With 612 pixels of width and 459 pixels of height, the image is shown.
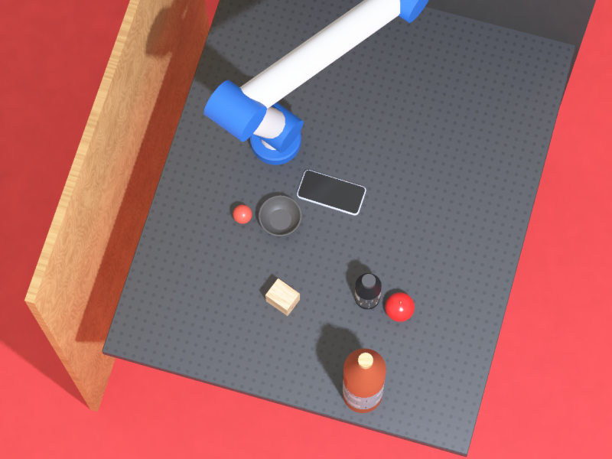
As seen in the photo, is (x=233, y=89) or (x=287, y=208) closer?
(x=233, y=89)

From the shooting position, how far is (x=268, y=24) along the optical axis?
13.610 feet

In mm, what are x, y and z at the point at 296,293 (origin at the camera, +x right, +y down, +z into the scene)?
(-21, 141, 3893)

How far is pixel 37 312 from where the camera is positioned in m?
3.67

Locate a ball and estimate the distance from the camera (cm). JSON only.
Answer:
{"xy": [242, 214], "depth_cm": 396.0}

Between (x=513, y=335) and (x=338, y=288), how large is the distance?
2.854 feet

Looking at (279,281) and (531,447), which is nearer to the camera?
(279,281)

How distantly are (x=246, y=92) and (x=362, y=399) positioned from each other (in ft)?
2.28

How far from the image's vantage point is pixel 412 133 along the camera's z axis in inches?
159.84

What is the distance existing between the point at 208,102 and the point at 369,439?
132.2cm

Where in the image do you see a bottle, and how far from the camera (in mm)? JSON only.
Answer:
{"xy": [363, 380], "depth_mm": 3619}

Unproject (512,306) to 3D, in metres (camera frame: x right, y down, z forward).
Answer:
(0.548, 0.204, 4.685)

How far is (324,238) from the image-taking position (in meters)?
3.98

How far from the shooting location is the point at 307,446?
4.58 m

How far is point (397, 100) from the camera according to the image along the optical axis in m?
4.08

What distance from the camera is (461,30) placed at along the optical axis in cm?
413.8

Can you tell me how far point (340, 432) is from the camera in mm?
4586

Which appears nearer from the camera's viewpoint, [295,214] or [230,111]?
[230,111]

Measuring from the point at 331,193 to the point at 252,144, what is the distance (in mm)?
213
